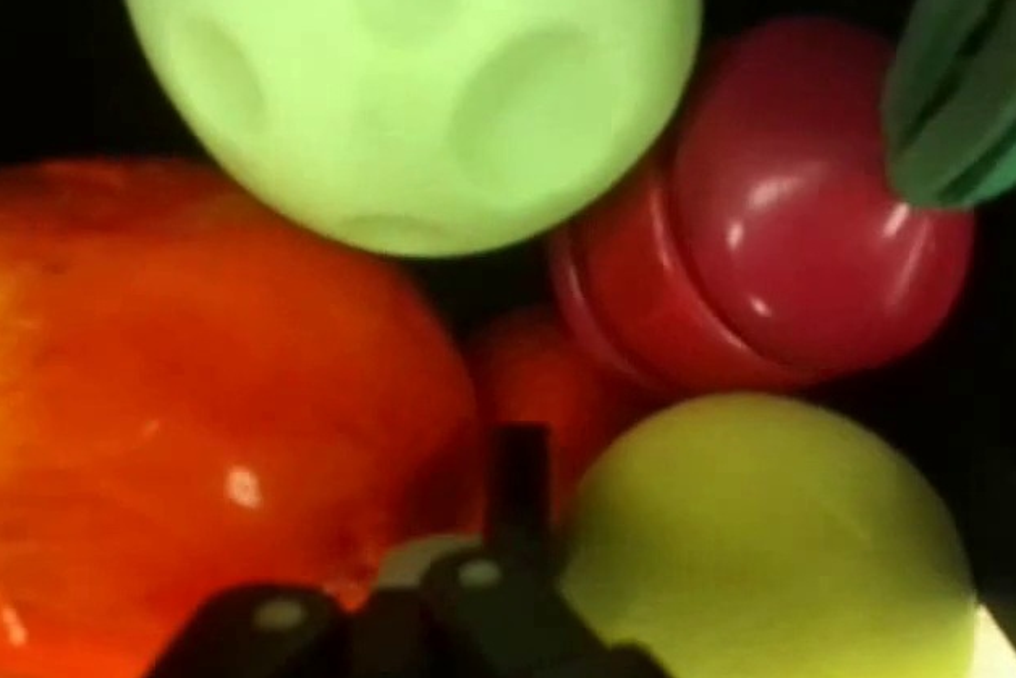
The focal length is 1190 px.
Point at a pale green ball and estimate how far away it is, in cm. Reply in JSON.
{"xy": [408, 89], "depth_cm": 11.6}
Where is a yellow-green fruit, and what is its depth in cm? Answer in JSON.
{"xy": [770, 573], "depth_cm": 14.4}
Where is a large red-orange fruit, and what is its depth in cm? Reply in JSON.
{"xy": [118, 427], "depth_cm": 12.4}
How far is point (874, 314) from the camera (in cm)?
14.6
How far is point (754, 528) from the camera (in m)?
0.145
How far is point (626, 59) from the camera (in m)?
0.123
